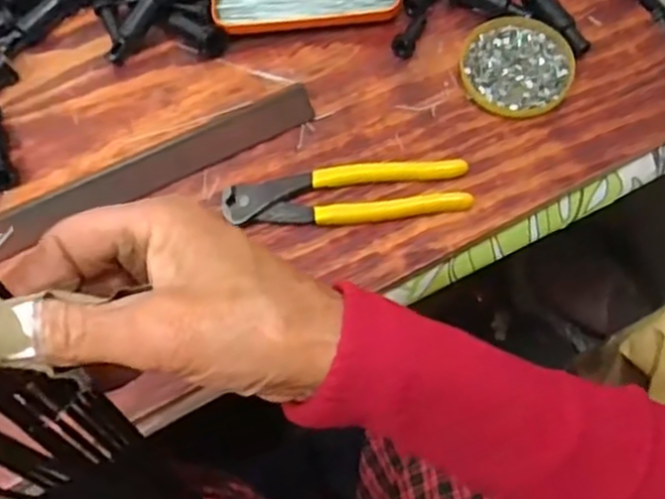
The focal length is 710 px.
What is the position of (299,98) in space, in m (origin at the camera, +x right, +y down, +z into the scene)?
(-0.023, -0.110, 0.519)

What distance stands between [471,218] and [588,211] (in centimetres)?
10.0

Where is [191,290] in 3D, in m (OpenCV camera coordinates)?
(-0.048, 0.014, 0.251)

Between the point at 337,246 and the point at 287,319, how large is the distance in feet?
0.759

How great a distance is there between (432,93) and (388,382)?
32.1 cm

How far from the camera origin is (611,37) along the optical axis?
0.531 metres

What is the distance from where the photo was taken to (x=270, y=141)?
0.520 meters

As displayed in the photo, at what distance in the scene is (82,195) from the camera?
514 mm

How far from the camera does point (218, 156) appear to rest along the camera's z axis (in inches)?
20.38

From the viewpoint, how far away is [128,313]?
0.246 metres

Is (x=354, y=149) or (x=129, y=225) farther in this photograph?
(x=354, y=149)

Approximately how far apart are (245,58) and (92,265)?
0.317 meters

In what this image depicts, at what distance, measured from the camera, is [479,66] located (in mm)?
524

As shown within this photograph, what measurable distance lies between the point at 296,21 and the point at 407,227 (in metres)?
0.193

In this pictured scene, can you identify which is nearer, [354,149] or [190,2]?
[354,149]

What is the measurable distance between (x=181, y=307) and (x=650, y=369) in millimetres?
553

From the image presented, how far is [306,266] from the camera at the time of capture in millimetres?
472

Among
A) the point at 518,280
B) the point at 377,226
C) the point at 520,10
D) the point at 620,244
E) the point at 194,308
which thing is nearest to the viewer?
the point at 194,308

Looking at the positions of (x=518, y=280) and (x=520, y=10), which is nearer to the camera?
(x=520, y=10)

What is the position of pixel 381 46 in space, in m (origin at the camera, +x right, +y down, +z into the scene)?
(0.038, -0.158, 0.547)

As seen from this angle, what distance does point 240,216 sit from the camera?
1.583 ft

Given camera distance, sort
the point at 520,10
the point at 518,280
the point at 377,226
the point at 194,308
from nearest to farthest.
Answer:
the point at 194,308, the point at 377,226, the point at 520,10, the point at 518,280

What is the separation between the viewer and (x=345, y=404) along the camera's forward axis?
0.859ft
